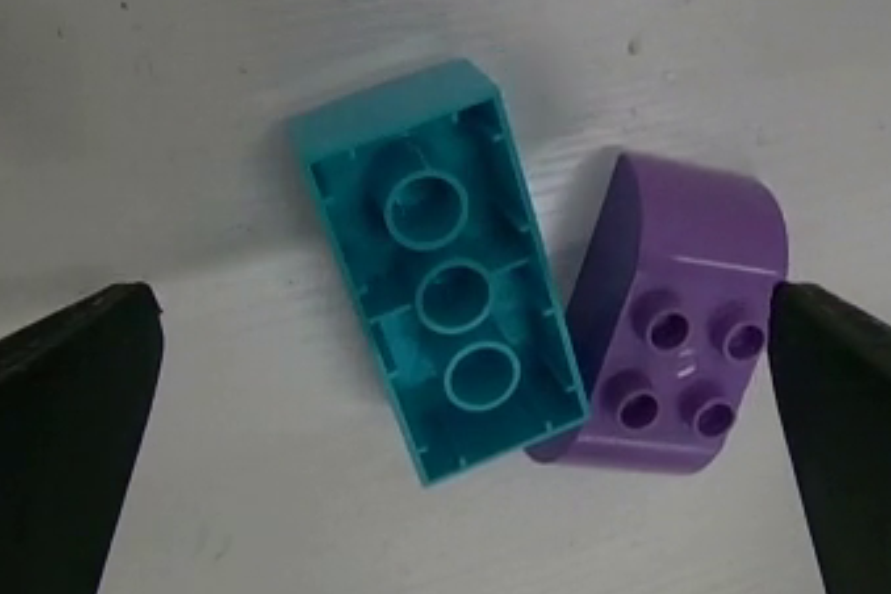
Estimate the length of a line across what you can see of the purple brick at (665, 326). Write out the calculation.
Real span ≈ 5.7 cm
Opposite edges: (627, 466), (710, 169)
Span in the image = √((710 − 627)² + (466 − 169)²) = 308 px
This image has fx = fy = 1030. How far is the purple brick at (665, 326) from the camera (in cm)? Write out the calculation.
Depth = focal length × real span / span in the image = 1030 × 5.7 / 308 = 19.1 cm
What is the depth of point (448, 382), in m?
0.170
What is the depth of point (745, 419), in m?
0.221
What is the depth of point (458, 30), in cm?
17.2
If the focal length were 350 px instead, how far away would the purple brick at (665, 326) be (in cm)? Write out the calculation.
Depth = focal length × real span / span in the image = 350 × 5.7 / 308 = 6.5 cm
